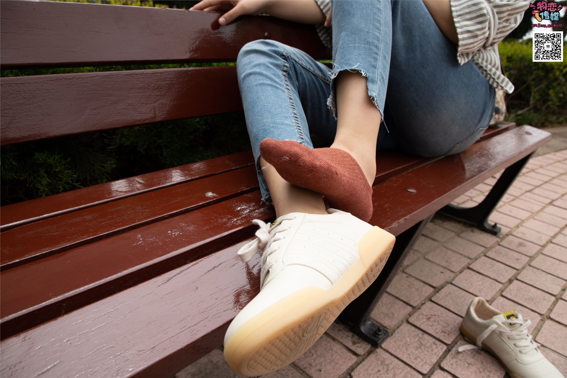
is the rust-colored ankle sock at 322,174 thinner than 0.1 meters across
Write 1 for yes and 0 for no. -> 1
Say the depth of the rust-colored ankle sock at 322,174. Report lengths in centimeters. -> Around 69.5 centimeters.
